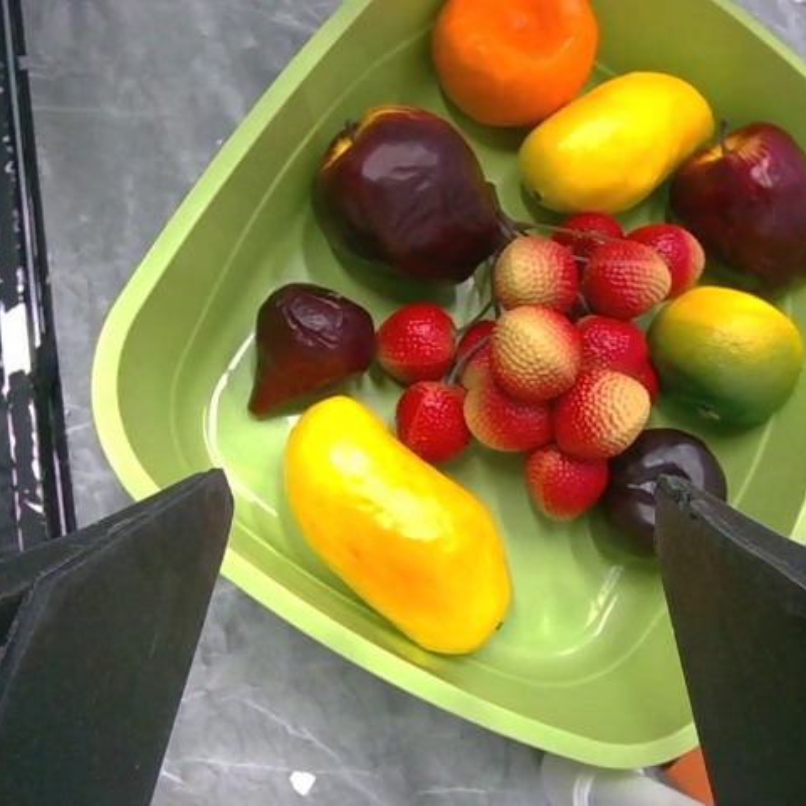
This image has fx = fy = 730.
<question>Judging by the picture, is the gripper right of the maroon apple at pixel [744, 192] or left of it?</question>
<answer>left</answer>
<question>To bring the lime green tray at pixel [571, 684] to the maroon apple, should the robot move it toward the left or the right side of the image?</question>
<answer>right</answer>
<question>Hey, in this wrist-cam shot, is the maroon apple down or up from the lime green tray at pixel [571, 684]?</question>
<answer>up</answer>
